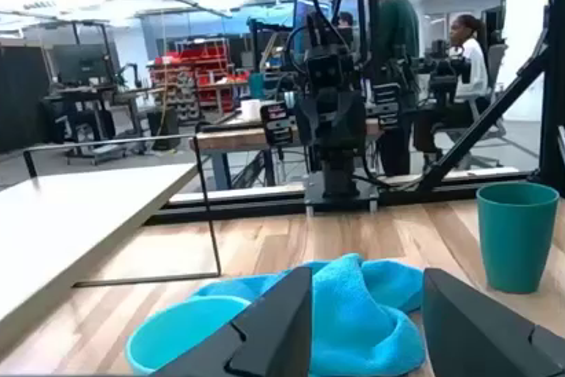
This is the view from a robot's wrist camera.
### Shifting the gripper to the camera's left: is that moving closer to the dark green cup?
No

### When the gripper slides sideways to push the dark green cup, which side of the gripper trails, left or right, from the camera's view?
Left

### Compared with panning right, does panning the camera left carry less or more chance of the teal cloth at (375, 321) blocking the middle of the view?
Less

